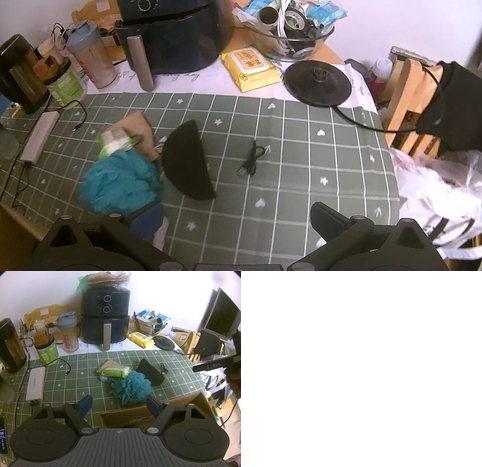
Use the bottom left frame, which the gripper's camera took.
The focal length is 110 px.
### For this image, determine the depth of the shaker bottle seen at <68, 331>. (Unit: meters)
0.417 meters

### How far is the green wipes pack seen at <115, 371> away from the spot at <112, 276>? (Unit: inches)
15.4 inches

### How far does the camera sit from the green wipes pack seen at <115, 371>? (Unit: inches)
15.0 inches

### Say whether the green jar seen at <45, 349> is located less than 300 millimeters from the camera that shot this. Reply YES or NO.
NO

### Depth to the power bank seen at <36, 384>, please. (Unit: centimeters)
35.6 centimeters

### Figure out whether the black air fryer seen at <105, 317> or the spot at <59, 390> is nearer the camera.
The spot at <59, 390>

